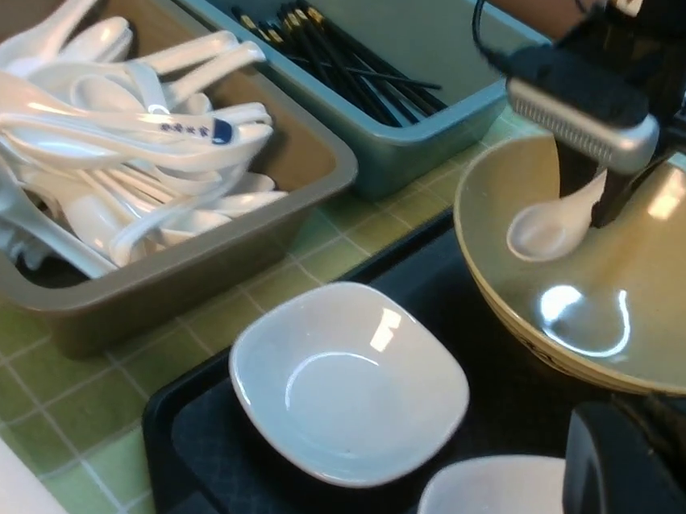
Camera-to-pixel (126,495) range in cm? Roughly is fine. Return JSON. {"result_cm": 38}
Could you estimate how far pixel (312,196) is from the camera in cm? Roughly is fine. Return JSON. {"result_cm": 44}
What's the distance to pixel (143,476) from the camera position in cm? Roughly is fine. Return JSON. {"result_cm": 39}
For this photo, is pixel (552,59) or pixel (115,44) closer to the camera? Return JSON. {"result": "pixel (552,59)"}
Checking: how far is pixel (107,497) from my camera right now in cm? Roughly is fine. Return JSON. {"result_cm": 38}
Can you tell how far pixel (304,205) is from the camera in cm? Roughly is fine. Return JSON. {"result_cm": 43}
